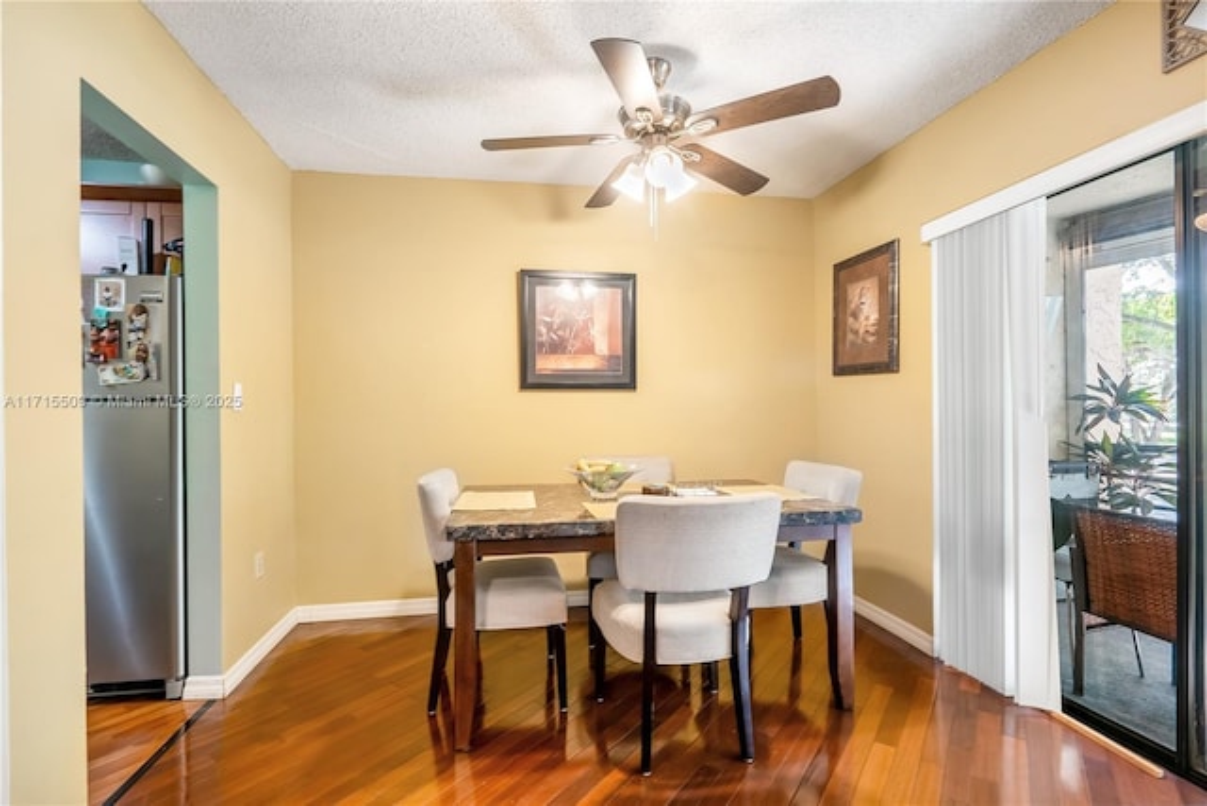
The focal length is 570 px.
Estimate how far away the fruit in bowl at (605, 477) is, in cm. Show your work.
Edges: (573, 470), (636, 470)
True size ≈ 26.0 cm
Apparent size = 636 − 573 = 63 px
Depth = focal length × true size ÷ apparent size = 570 × 26.0 ÷ 63 = 235.2 cm
